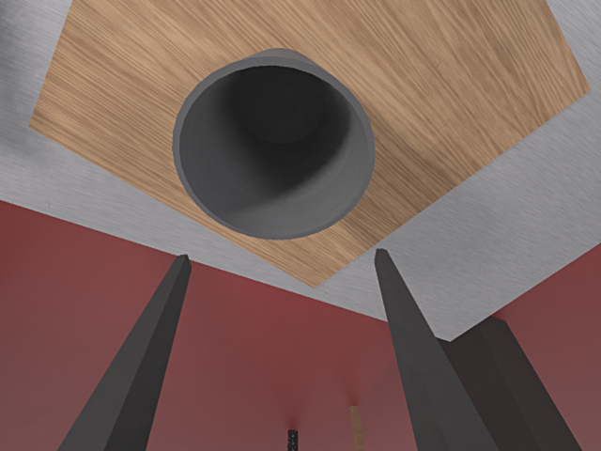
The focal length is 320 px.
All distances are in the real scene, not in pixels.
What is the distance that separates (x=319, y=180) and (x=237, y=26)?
102mm

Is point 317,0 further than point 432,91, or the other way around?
point 432,91

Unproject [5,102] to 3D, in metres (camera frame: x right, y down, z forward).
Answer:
(-0.197, -0.082, 0.210)

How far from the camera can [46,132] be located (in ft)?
0.730

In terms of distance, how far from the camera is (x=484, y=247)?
0.305m

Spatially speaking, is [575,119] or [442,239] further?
[442,239]

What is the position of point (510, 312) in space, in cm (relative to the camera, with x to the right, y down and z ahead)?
(106.0, 43.9, 159.4)

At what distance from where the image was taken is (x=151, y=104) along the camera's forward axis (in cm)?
21.2

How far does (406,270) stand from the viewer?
324mm

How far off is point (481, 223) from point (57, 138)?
13.67 inches

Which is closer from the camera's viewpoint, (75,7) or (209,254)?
(75,7)

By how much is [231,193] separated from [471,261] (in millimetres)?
259

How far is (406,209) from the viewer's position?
0.272 meters

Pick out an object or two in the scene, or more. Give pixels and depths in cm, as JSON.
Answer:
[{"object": "cup", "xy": [273, 147], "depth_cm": 22.3}]

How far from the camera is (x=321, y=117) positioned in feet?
0.701

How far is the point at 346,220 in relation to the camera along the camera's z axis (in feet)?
0.914

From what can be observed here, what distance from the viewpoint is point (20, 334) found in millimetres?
1644

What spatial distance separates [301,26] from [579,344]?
2.416m
